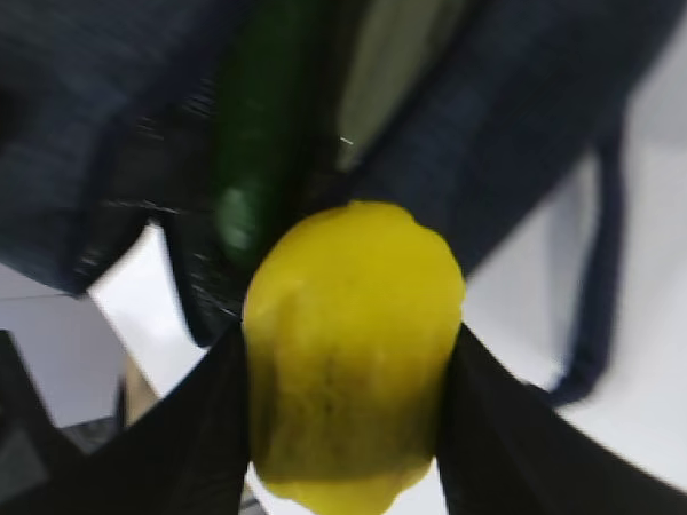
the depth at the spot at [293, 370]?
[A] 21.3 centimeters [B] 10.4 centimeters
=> [B]
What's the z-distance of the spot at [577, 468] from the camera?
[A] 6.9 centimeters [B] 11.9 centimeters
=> [A]
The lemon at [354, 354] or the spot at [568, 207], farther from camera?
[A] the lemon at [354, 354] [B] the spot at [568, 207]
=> [B]
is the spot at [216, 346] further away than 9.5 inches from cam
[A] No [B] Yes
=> [A]
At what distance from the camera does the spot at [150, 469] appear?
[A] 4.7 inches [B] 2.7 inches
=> [B]
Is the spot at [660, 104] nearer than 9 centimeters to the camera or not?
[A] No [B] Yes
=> [A]
